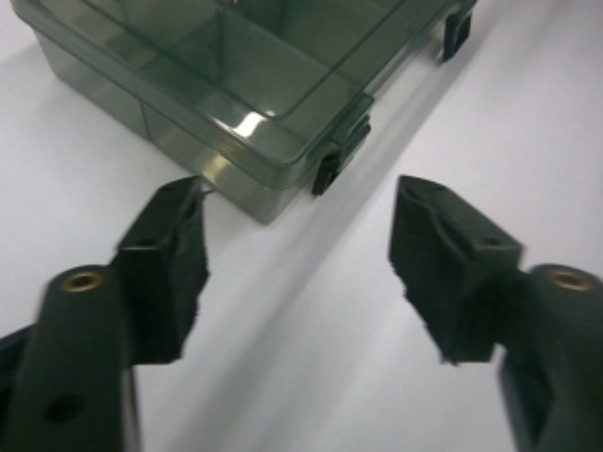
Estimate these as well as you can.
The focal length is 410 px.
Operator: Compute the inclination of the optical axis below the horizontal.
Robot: 59 deg
